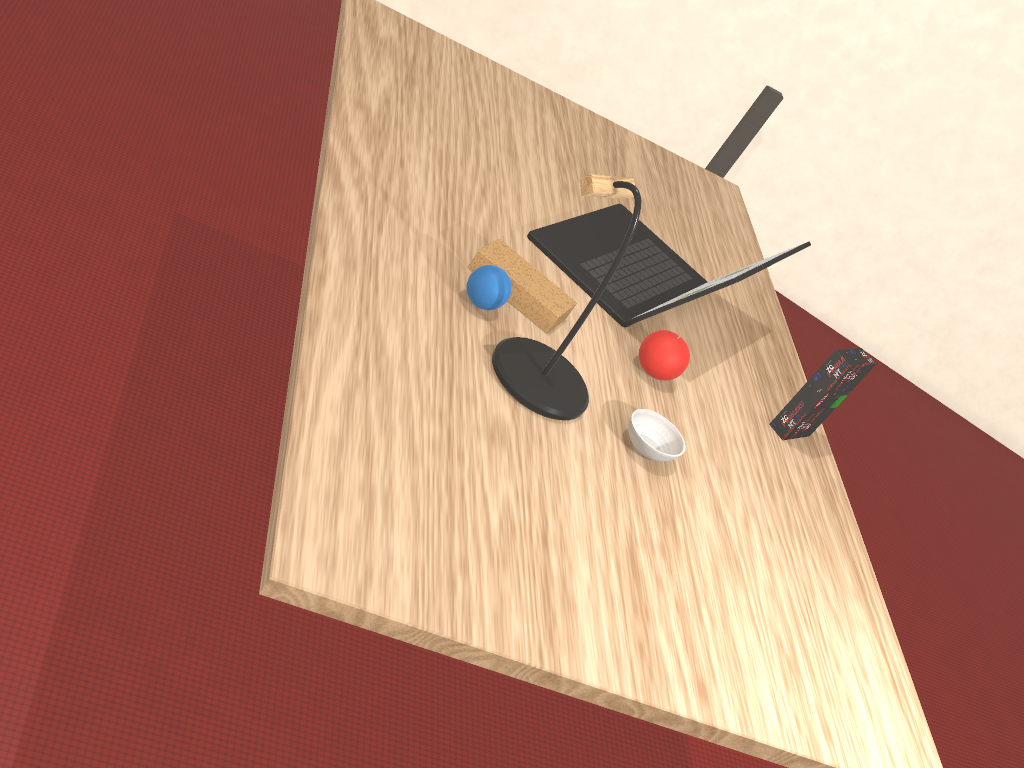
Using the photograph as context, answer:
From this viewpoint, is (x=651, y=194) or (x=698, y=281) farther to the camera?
(x=651, y=194)

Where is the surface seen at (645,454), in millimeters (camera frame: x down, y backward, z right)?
(100, -1856, 190)

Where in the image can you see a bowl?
(655, 436)

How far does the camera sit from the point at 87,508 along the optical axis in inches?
94.54

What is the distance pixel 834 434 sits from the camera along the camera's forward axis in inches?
165.07

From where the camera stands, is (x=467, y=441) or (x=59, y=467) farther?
(x=59, y=467)

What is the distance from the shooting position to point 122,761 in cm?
207.2

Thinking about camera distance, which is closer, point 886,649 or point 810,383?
point 886,649

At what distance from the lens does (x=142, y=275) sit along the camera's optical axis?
9.727ft

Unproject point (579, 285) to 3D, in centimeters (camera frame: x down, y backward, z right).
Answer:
(-16.2, -214.4, 11.1)

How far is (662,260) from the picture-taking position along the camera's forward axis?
235.5 centimetres

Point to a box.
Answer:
(527, 286)

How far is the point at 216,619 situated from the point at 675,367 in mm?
977

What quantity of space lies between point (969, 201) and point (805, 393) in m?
2.679

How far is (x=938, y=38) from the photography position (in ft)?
13.885

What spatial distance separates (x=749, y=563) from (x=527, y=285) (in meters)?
0.530

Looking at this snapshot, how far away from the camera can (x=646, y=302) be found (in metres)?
2.205

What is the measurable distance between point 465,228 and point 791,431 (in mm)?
621

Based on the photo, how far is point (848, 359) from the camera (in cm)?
205.0
